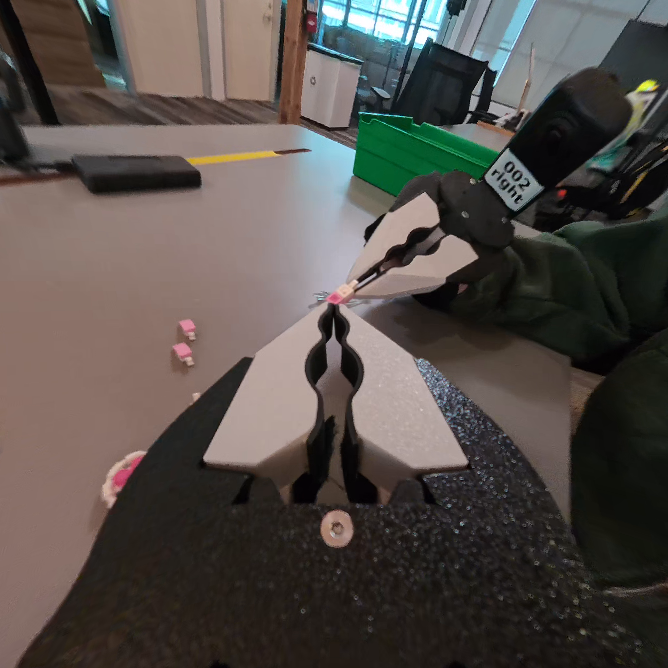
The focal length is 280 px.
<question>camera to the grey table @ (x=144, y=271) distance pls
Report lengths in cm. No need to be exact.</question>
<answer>Approximately 26 cm.</answer>
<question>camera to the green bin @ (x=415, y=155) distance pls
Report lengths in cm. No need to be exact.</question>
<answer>Approximately 49 cm.</answer>
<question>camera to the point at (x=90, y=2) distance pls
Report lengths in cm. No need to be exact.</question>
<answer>Approximately 279 cm.</answer>
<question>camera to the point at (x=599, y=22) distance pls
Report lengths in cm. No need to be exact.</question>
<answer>Approximately 438 cm.</answer>
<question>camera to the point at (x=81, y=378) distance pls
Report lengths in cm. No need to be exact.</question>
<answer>Approximately 18 cm.</answer>
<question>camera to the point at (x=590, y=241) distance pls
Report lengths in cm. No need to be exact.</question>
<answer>Approximately 31 cm.</answer>
